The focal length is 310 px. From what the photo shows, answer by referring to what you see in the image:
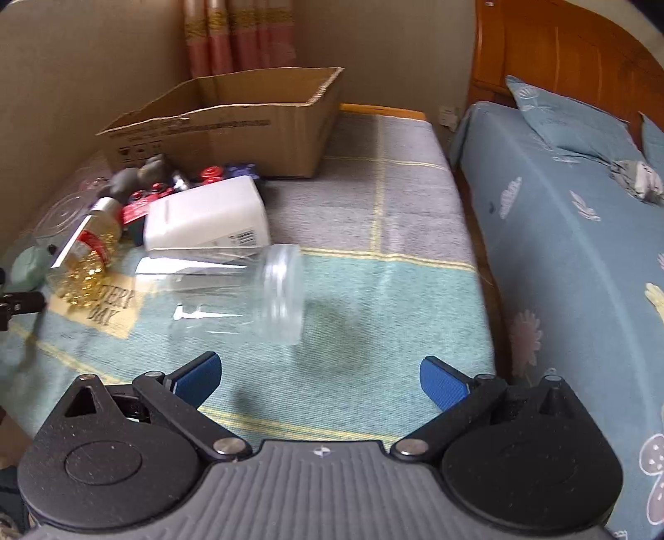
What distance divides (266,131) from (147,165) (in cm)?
12.3

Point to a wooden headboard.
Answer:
(560, 54)

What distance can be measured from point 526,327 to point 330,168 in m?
0.554

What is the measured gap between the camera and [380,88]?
1148 millimetres

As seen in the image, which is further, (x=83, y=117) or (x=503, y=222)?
(x=503, y=222)

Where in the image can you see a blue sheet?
(581, 270)

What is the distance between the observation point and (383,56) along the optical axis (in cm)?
102.8

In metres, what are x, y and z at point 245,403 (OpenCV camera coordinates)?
(-0.041, 0.062, 0.150)

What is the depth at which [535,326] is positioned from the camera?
1.746 feet

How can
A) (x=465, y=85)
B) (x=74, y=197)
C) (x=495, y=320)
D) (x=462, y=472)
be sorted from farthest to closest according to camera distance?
1. (x=465, y=85)
2. (x=495, y=320)
3. (x=74, y=197)
4. (x=462, y=472)

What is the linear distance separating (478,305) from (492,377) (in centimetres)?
11.5

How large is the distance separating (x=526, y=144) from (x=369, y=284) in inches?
32.32

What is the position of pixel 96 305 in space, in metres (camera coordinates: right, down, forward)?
(-0.174, 0.016, 0.192)

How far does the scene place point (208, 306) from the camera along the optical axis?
19.2 centimetres

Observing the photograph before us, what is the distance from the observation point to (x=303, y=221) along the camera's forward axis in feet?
0.809

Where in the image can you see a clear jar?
[233, 295]

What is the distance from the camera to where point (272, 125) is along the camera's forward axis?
0.244 meters

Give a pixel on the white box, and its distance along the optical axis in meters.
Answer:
(208, 216), 0.191 meters

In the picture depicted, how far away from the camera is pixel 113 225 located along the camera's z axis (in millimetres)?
219

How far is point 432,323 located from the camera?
0.595ft

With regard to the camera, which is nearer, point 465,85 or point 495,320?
point 495,320
